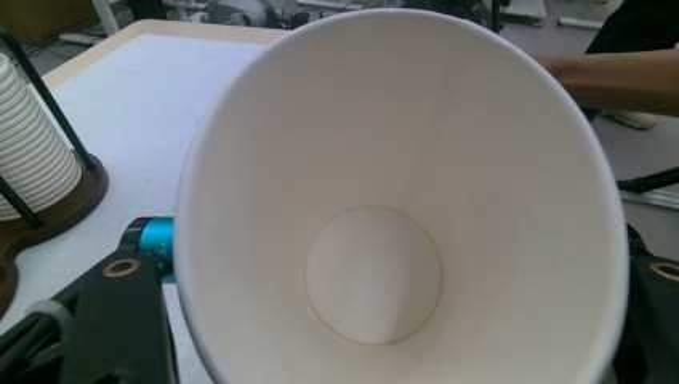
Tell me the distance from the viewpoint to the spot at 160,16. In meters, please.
Roughly 1.202m
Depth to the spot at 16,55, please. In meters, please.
Roughly 0.231m
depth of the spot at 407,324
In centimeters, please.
Roughly 10.8cm
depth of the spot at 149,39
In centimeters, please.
Roughly 52.5cm
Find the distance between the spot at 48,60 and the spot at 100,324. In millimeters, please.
Roughly 2330mm
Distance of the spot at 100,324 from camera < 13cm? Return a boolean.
True
